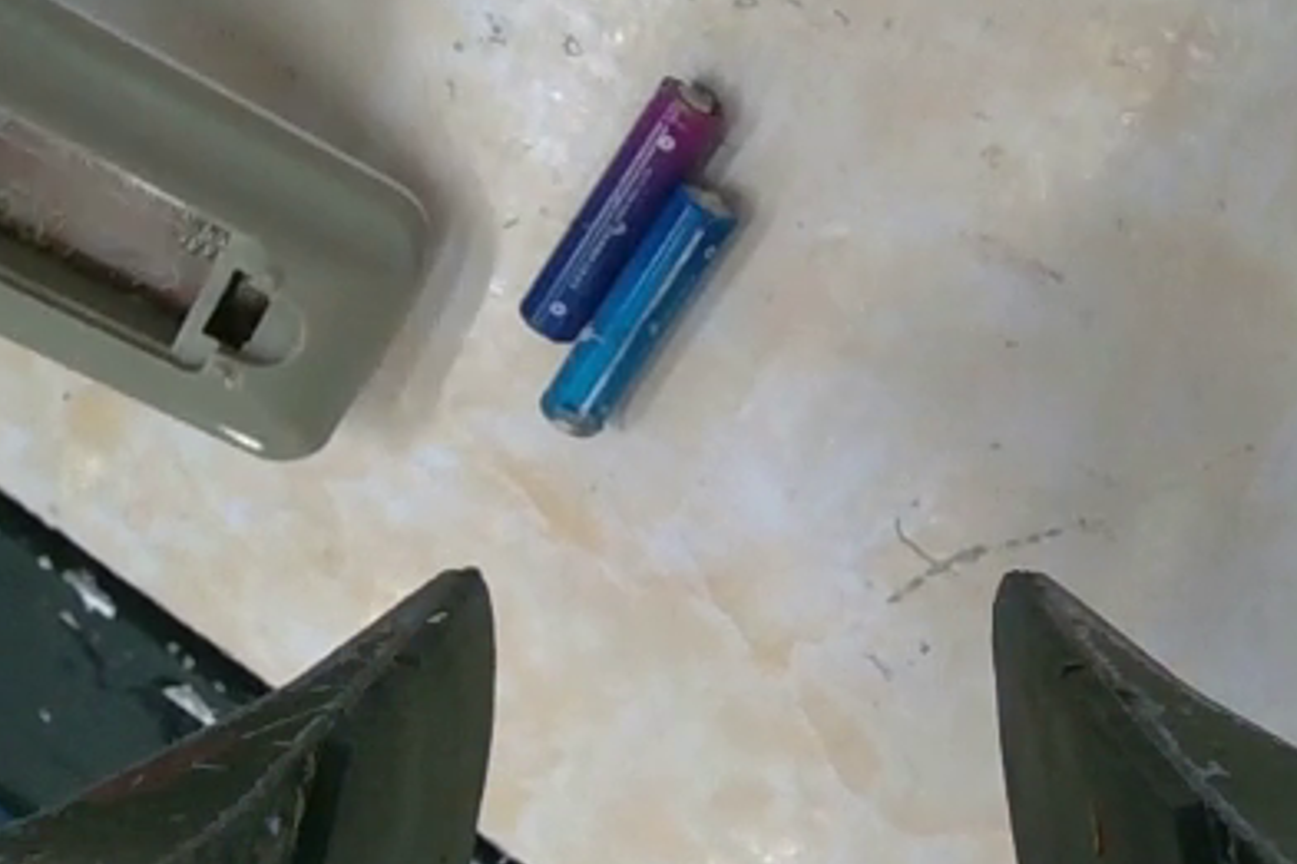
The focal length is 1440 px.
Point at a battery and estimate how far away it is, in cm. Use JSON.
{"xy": [679, 127], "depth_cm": 20.0}
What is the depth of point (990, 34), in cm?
18.9
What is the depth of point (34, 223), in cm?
21.6
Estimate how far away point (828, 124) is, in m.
0.201
